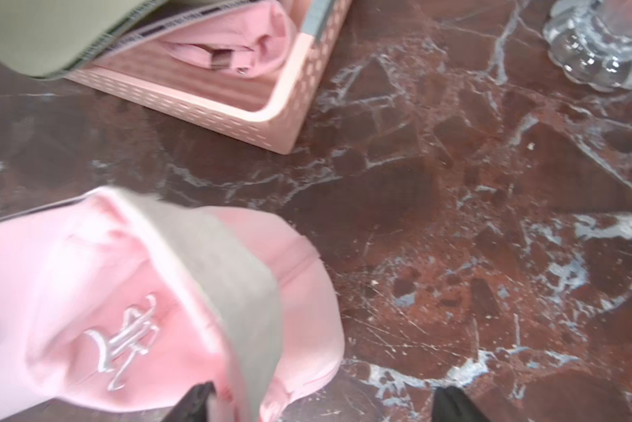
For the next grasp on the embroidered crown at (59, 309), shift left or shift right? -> Left, I think.
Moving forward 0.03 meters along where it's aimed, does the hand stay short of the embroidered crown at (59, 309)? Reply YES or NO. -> YES.
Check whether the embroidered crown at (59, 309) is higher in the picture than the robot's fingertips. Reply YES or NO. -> YES.
